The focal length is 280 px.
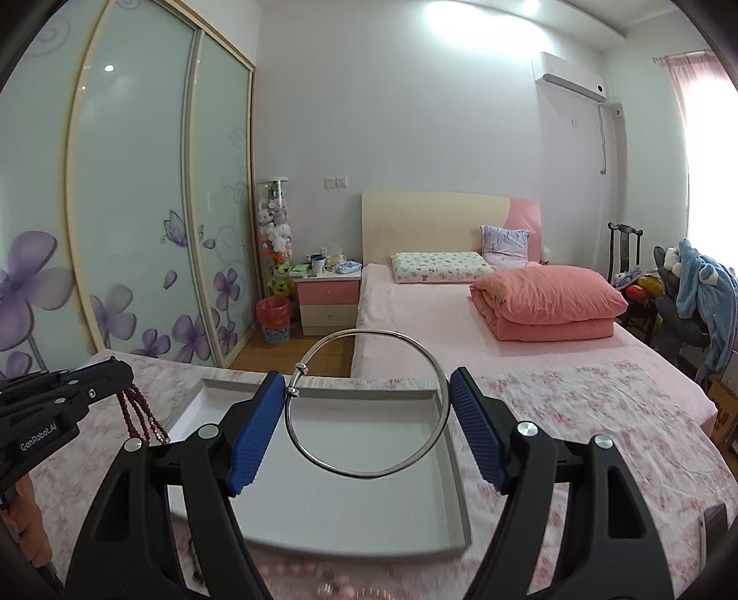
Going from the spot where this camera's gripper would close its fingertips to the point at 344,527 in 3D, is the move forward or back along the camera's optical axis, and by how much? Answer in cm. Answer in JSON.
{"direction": "forward", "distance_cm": 6.3}

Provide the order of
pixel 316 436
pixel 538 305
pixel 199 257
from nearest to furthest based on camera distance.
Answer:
1. pixel 316 436
2. pixel 538 305
3. pixel 199 257

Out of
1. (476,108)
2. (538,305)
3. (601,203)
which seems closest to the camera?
(538,305)

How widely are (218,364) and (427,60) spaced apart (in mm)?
2746

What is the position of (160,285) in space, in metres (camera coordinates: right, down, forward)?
(-1.004, -0.071, 1.104)

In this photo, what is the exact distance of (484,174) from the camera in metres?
1.979

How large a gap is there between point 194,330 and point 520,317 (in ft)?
5.343

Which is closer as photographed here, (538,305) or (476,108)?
(538,305)

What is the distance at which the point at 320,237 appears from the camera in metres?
2.196

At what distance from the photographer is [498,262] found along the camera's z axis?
6.164ft

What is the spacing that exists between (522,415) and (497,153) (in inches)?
88.26

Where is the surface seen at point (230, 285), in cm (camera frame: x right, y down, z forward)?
(-94.6, -10.1, 178.9)

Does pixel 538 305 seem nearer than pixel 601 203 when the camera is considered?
Yes

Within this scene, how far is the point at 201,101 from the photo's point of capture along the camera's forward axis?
116.4 centimetres

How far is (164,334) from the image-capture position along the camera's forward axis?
1128 millimetres

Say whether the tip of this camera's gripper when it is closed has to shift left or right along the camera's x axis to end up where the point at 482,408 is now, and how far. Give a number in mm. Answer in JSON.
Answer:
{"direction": "right", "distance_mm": 35}

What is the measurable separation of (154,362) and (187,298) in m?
1.075

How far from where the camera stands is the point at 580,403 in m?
0.308

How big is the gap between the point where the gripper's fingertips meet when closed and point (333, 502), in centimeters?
18.2

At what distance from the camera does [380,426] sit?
1.037ft

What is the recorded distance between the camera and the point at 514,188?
2.001 meters

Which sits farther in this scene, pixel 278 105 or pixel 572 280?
pixel 278 105

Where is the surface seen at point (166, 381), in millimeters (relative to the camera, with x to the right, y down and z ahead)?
(-343, 139, 379)

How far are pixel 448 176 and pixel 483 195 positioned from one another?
314 mm

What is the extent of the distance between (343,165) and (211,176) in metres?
0.991

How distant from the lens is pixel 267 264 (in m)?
2.154

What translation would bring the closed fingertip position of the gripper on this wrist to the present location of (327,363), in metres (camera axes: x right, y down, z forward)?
(-0.259, 0.363, 1.622)
